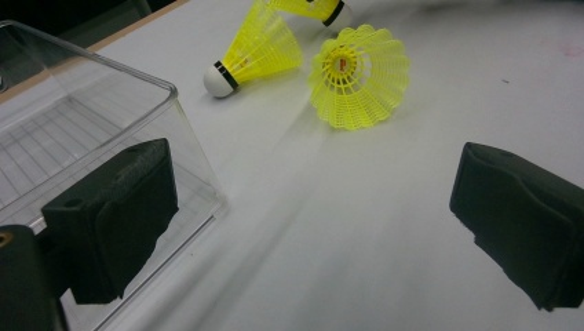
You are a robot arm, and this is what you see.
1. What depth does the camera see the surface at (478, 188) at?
It's about 0.079 m away.
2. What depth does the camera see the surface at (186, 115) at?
It's about 0.253 m away.
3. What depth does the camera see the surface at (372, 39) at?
It's about 0.189 m away.
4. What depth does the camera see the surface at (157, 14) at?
It's about 0.513 m away.
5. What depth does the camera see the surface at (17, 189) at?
It's about 0.220 m away.
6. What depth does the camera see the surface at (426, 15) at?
It's about 0.306 m away.
